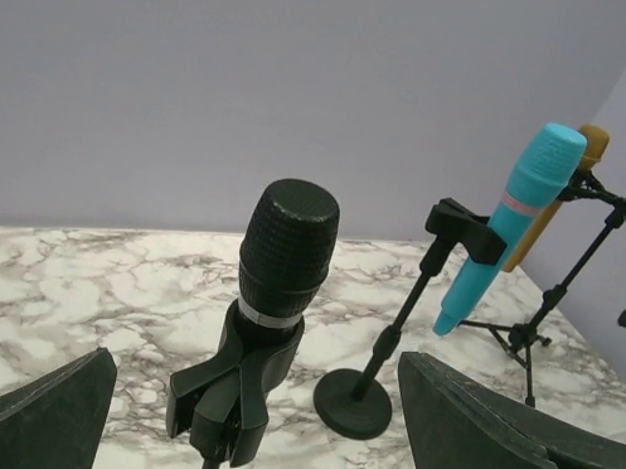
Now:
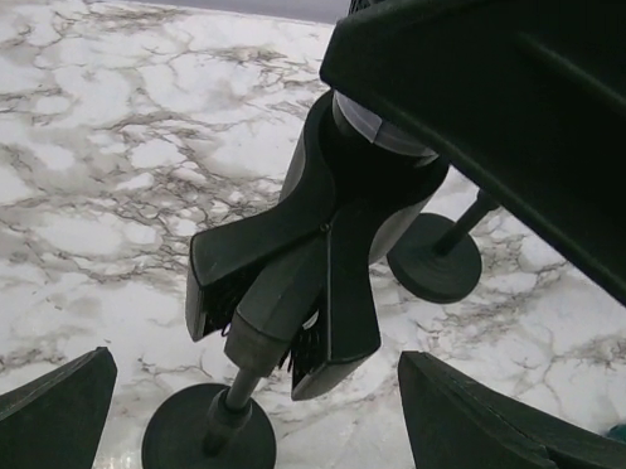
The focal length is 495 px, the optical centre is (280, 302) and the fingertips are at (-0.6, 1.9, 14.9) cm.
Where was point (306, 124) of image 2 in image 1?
[228, 312]
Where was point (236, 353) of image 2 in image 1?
[196, 439]
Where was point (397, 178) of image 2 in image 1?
[274, 338]
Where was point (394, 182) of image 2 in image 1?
[273, 340]
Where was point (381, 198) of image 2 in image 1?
[266, 349]
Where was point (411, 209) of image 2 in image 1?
[283, 353]
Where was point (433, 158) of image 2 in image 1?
[292, 327]
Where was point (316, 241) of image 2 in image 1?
[234, 373]
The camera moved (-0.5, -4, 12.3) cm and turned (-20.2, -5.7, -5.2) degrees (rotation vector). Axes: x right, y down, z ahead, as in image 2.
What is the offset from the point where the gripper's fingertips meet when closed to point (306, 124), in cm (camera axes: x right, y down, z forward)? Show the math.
In image 1: (228, 312)
Lens distortion: small
With the camera's turn undone = (228, 312) rotated by (20.2, 5.7, 5.2) degrees = (284, 129)
Shift in x = 284 - 306 = -22 px
Pixels from centre = 284 - 280 = 4 px
Depth = (focal length * move right - pixels from centre * move ahead) / shift = (495 * (-0.5) - 4 * 12.3) / (-22) = (-247.5 - 49.2) / (-22) = -296.7 / (-22) = 13.5 cm
Right of the camera = (x - centre x) * depth / focal length = (306 - 280) * 13.5 / 495 = 0.7 cm
Down from the camera = (y - centre y) * depth / focal length = (124 - 302) * 13.5 / 495 = -4.9 cm
Offset = (right, down, depth) - fingertips = (0.7, -4.9, 13.5) - (-0.6, 1.9, 14.9) = (1.3, -6.8, -1.4) cm
Is that point where the fingertips would close? no
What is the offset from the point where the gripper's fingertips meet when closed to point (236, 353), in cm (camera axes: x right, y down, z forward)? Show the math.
In image 1: (196, 439)
Lens distortion: small
With the camera's turn undone = (196, 439) rotated by (20.2, 5.7, 5.2) degrees = (244, 255)
Shift in y = 255 - 353 = -98 px
Pixels from centre = 255 - 302 = -47 px
Depth = (focal length * move down - pixels from centre * move ahead) / shift = (495 * (-4) - (-47) * 12.3) / (-98) = (-1980 - (-578.1)) / (-98) = -1401.9 / (-98) = 14.3 cm
Right of the camera = (x - centre x) * depth / focal length = (236 - 280) * 14.3 / 495 = -1.3 cm
Down from the camera = (y - centre y) * depth / focal length = (353 - 302) * 14.3 / 495 = 1.5 cm
Offset = (right, down, depth) - fingertips = (-1.3, 1.5, 14.3) - (-0.6, 1.9, 14.9) = (-0.7, -0.4, -0.6) cm
Is that point where the fingertips would close? yes
